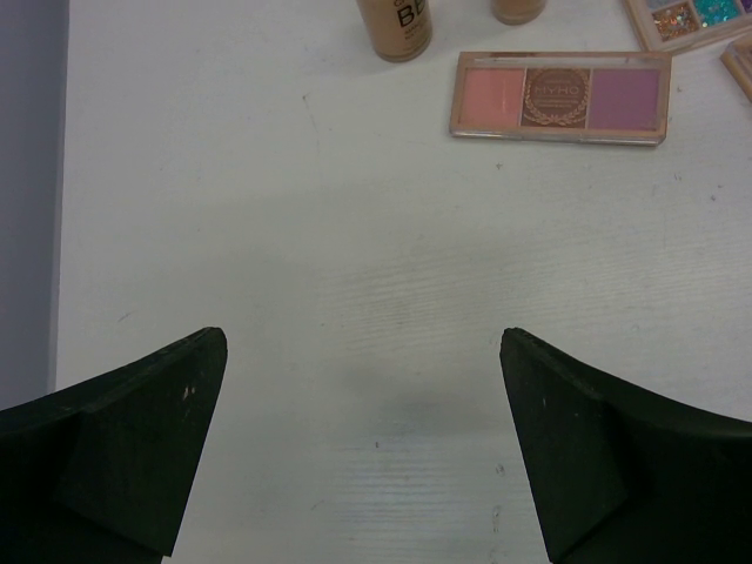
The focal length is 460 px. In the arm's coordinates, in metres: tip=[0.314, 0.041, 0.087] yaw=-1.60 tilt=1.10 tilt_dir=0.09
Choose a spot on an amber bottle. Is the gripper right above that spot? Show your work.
Amber bottle: pixel (397, 26)
Going straight down, the gripper lands at: (410, 355)
Offset right in the picture ≈ 0.002 m
Offset up in the picture ≈ 0.166 m
Picture right, in the arm's axes = (cos(yaw), sin(yaw)) = (cos(-1.60), sin(-1.60)) = (-0.029, -1.000)
Picture up, in the arm's axes = (-sin(yaw), cos(yaw)) = (1.000, -0.029)
Move = offset right · picture right + offset up · picture up = 0.002 · (-0.029, -1.000) + 0.166 · (1.000, -0.029) = (0.166, -0.007) m
New position = tip + move = (0.314, 0.041) + (0.166, -0.007) = (0.480, 0.034) m
Distance to move = √(0.166² + (-0.007)²) = 0.166 m
Lined up (within 0.02 m)? 0.166 ≥ 0.02, so no
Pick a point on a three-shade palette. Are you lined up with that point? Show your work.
Three-shade palette: pixel (561, 96)
Going straight down, the gripper lands at: (410, 355)
Offset right in the picture ≈ 0.082 m
Offset up in the picture ≈ 0.129 m
Picture right, in the arm's axes = (cos(yaw), sin(yaw)) = (cos(-1.60), sin(-1.60)) = (-0.029, -1.000)
Picture up, in the arm's axes = (-sin(yaw), cos(yaw)) = (1.000, -0.029)
Move = offset right · picture right + offset up · picture up = 0.082 · (-0.029, -1.000) + 0.129 · (1.000, -0.029) = (0.127, -0.086) m
New position = tip + move = (0.314, 0.041) + (0.127, -0.086) = (0.441, -0.045) m
Distance to move = √(0.127² + (-0.086)²) = 0.153 m
Lined up (within 0.02 m)? 0.153 ≥ 0.02, so no
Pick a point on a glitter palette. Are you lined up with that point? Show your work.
Glitter palette: pixel (693, 19)
Going straight down, the gripper lands at: (410, 355)
Offset right in the picture ≈ 0.148 m
Offset up in the picture ≈ 0.162 m
Picture right, in the arm's axes = (cos(yaw), sin(yaw)) = (cos(-1.60), sin(-1.60)) = (-0.029, -1.000)
Picture up, in the arm's axes = (-sin(yaw), cos(yaw)) = (1.000, -0.029)
Move = offset right · picture right + offset up · picture up = 0.148 · (-0.029, -1.000) + 0.162 · (1.000, -0.029) = (0.158, -0.153) m
New position = tip + move = (0.314, 0.041) + (0.158, -0.153) = (0.472, -0.112) m
Distance to move = √(0.158² + (-0.153)²) = 0.220 m
Lined up (within 0.02 m)? 0.220 ≥ 0.02, so no
